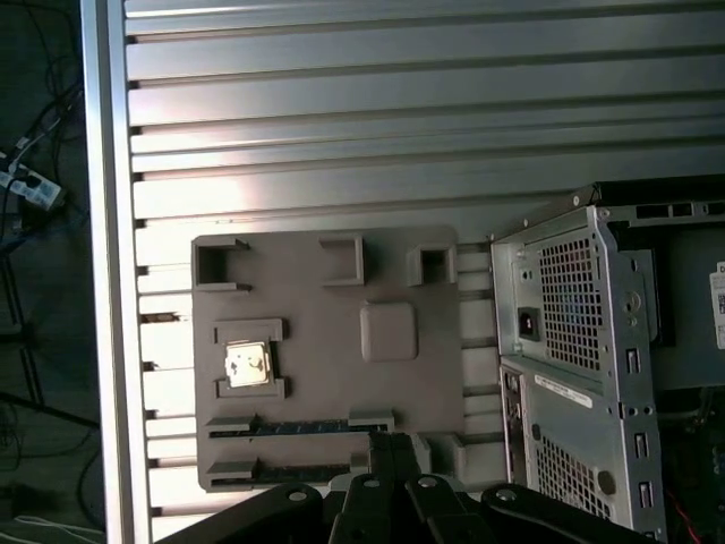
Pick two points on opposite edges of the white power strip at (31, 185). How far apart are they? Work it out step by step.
Physical span: about 7.1 cm
Edges: (25, 198), (38, 175)
Span in the image = sqrt((38 - 25)^2 + (198 - 175)^2) = 26 px
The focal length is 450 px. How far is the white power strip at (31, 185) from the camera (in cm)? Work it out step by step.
Distance = focal length * physical span / span in the image = 450 * 7.1 / 26 = 122.9 cm
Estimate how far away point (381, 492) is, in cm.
10.4
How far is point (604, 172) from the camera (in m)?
0.383
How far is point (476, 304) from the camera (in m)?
0.377
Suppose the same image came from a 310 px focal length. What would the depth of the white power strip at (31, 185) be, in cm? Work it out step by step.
Distance = focal length * physical span / span in the image = 310 * 7.1 / 26 = 84.7 cm
